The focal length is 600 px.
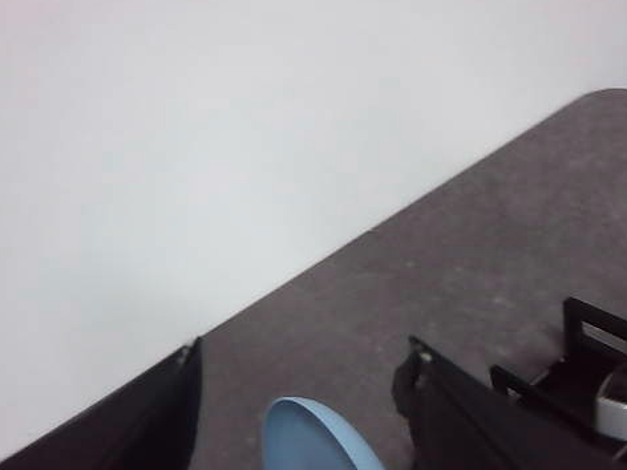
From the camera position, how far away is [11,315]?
73.8 cm

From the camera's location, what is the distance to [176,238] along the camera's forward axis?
0.812 metres

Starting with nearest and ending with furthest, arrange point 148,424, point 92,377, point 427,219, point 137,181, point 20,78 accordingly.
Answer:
point 148,424, point 20,78, point 137,181, point 92,377, point 427,219

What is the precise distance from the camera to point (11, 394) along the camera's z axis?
767 mm

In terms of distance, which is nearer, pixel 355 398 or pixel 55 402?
pixel 355 398

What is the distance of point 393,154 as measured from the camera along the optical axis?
945 mm

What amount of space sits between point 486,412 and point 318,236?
82.7cm

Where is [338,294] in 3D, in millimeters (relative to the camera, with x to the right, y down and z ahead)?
(34, 83, 842)

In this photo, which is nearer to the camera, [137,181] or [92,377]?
[137,181]

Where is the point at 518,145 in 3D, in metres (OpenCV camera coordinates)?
(0.347, -0.152, 1.030)

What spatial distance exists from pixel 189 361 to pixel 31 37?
65.6 cm

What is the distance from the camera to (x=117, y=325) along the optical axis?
0.809 metres

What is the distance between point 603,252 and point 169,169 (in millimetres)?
551

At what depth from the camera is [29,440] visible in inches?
31.21

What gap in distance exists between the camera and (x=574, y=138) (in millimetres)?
989

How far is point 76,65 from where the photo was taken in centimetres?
69.1

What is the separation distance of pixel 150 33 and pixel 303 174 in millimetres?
283

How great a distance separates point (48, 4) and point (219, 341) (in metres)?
0.471

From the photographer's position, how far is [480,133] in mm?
1016

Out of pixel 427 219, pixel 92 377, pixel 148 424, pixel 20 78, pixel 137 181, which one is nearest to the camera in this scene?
pixel 148 424

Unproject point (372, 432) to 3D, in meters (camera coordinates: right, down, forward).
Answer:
(0.061, 0.204, 0.625)

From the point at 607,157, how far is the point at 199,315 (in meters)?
0.648

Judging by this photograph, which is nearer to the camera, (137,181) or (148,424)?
(148,424)
